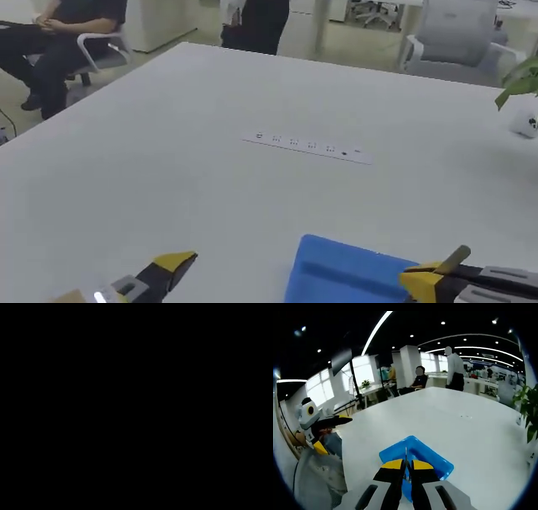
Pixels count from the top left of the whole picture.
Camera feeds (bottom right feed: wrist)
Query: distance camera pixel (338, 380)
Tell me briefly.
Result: That's 2.89 metres.
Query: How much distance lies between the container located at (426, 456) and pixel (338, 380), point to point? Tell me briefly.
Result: It's about 4.52 metres.
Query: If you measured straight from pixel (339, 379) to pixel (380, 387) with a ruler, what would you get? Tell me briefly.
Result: approx 2.77 metres
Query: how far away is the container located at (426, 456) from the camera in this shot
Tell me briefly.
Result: Depth: 0.23 metres.
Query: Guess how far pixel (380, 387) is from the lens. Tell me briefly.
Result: It's about 2.04 metres away.
